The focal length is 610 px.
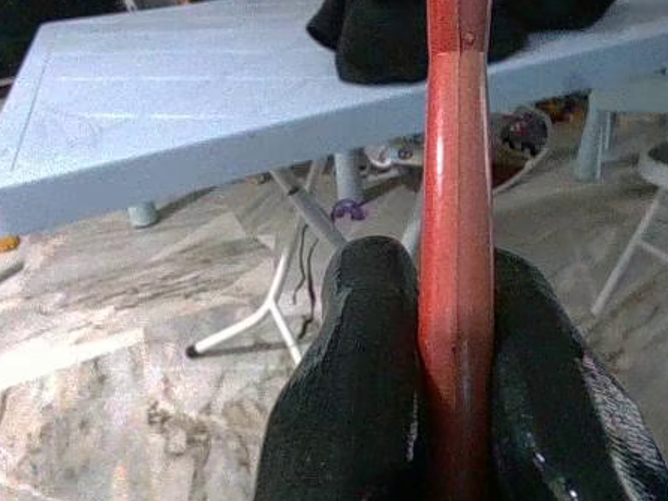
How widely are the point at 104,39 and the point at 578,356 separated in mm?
985

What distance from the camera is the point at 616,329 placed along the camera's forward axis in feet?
4.159

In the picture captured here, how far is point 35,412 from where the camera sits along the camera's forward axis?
1324mm

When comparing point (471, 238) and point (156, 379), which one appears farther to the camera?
point (156, 379)

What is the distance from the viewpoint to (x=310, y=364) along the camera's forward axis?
0.070 meters

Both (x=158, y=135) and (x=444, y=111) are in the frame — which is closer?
(x=444, y=111)

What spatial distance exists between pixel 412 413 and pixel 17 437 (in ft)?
4.621

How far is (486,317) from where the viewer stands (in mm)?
69

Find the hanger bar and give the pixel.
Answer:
(460, 172)

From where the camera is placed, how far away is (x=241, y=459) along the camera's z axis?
44.76 inches

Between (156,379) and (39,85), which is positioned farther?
(156,379)

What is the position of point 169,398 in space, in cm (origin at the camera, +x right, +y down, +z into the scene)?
(-33.8, 30.7, 129.9)

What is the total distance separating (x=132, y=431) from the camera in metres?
1.233

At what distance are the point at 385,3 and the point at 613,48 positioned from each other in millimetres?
239

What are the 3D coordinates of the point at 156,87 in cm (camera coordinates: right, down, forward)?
(-18.8, -17.4, 65.7)

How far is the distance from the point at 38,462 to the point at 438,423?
132.7cm

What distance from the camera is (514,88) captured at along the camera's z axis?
56.2 centimetres

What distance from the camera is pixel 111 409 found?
1.298 meters
